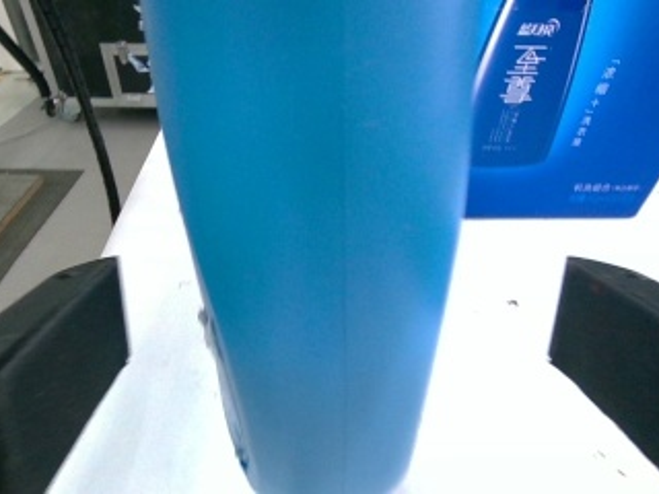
Input: how far away is the spot at pixel (x=565, y=124) from the camera in this shot
Output: About 29.4 cm from the camera.
Input: So how far away from us is the spot at pixel (x=85, y=412) in this picture?
Output: Roughly 7.4 cm from the viewpoint.
Input: How far does the camera sit from the spot at pixel (x=169, y=363)?
Output: Approximately 22.5 cm.
Input: What is the depth value of the spot at pixel (x=458, y=367)?
Output: 23.4 cm.
Input: quick q: the spot at pixel (x=544, y=38) farther from cam than the spot at pixel (x=647, y=289)? Yes or no?
Output: Yes
Input: The spot at pixel (x=85, y=412) is how far from the spot at pixel (x=565, y=124)?
Output: The distance is about 31.0 cm.
Input: Please report the distance between the lens and the spot at pixel (x=58, y=313).
Output: Roughly 6.6 cm from the viewpoint.
